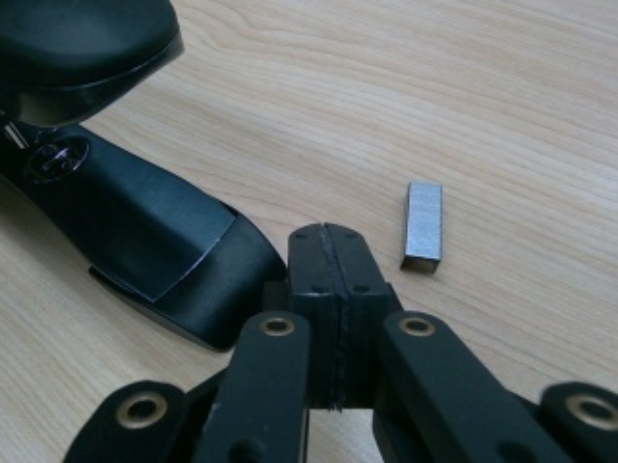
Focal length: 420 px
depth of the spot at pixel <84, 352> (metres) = 0.141
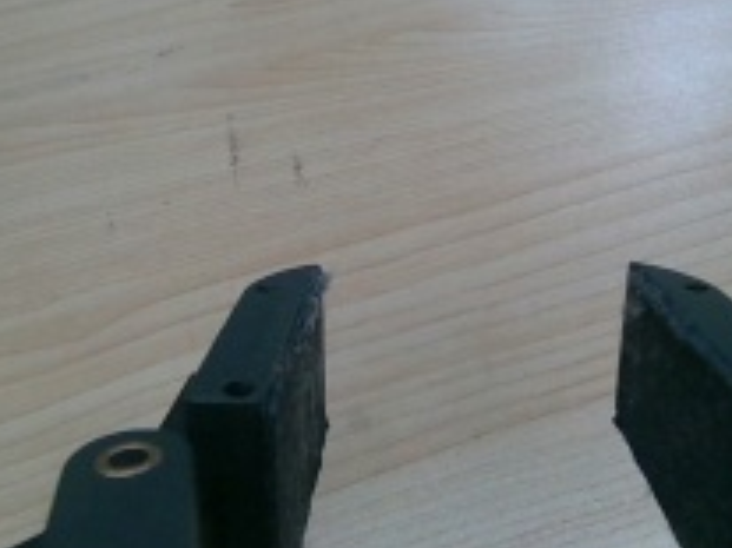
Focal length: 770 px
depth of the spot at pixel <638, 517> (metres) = 0.166
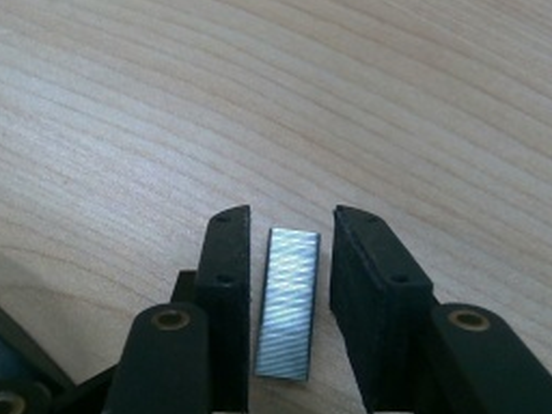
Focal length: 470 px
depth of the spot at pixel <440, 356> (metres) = 0.066
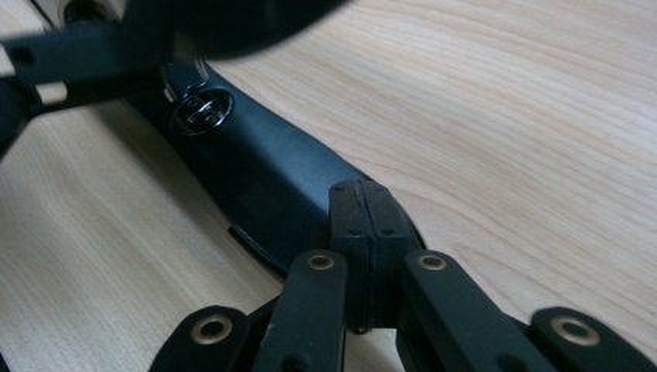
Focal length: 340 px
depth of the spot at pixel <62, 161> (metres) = 0.159
